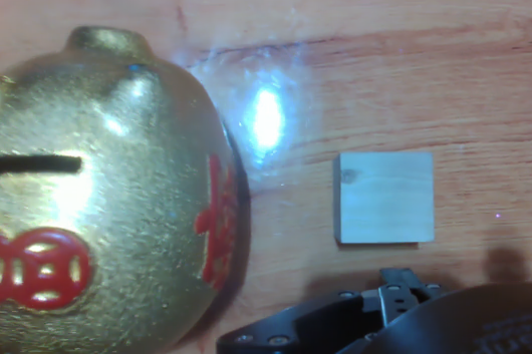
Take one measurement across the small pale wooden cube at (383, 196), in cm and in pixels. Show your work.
Actual size ≈ 4.8 cm
Opposite edges: (383, 151), (383, 243)
Apparent size = 243 − 151 = 92 px
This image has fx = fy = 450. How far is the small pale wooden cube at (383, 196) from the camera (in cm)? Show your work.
Distance from the camera = focal length × actual size ÷ apparent size = 450 × 4.8 ÷ 92 = 23.5 cm
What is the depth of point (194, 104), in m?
0.20
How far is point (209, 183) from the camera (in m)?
0.20
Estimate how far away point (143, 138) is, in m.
0.17
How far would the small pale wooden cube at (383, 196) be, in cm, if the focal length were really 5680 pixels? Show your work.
Distance from the camera = focal length × actual size ÷ apparent size = 5680 × 4.8 ÷ 92 = 296.3 cm
